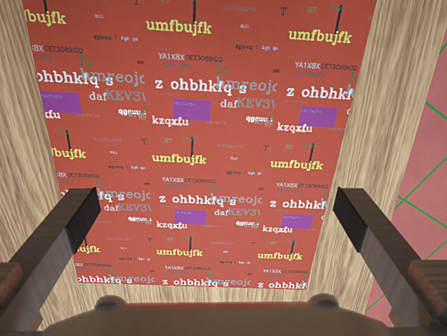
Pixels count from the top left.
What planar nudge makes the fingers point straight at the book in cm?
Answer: left: 1.0, up: 0.1
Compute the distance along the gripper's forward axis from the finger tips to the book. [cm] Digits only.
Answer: 6.7
